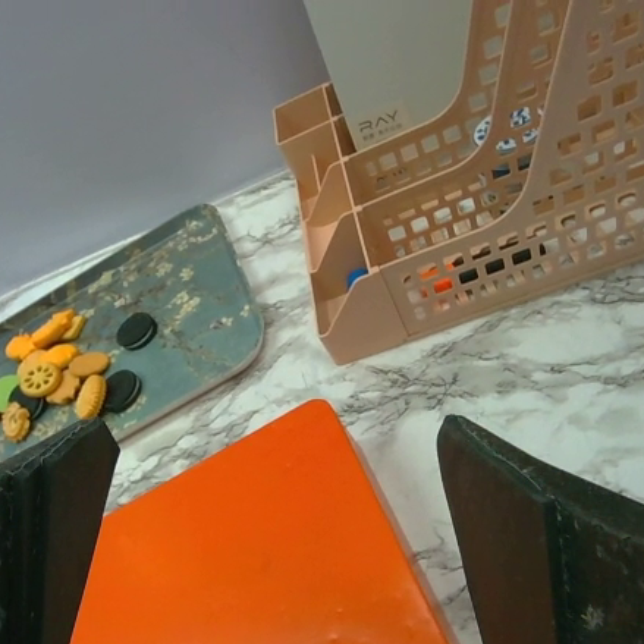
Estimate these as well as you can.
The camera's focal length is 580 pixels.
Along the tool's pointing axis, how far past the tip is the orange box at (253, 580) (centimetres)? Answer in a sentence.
Ignoring sideways offset, the orange box at (253, 580) is ahead of the fingertips along the gripper's axis by 4.1 cm.
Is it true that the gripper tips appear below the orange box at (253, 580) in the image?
No.
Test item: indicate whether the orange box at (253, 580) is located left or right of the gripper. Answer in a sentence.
The lateral correction needed for the orange box at (253, 580) is to the left.
